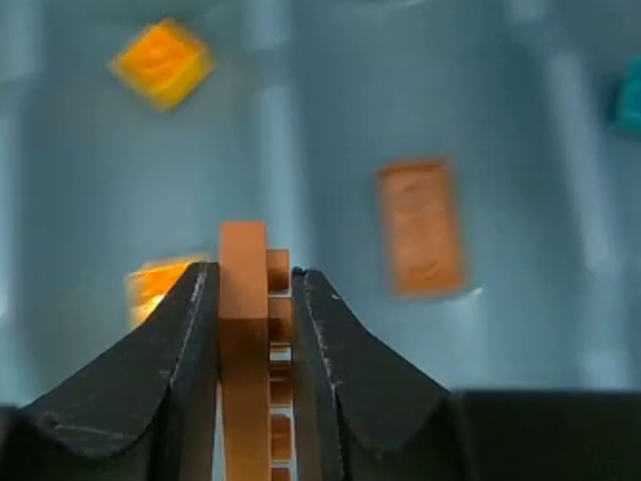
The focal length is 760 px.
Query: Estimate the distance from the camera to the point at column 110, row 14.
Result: Approx. 372 millimeters
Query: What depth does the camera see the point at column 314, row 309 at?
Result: Approx. 116 millimeters
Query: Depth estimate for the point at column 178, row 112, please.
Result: Approx. 380 millimeters
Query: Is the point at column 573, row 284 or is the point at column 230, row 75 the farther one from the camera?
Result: The point at column 230, row 75
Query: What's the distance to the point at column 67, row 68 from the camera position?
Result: Approx. 363 millimeters
